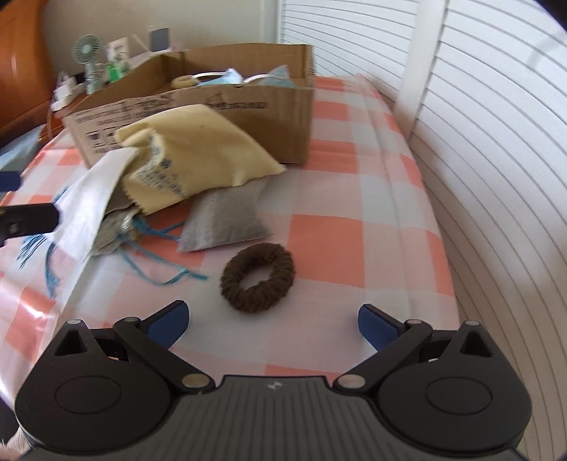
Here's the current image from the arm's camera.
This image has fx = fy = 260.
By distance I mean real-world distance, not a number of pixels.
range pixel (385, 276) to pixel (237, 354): 107 mm.
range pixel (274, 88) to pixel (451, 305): 203 mm.
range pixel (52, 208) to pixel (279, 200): 167 mm.
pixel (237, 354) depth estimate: 138 mm.
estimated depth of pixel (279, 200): 209 mm.
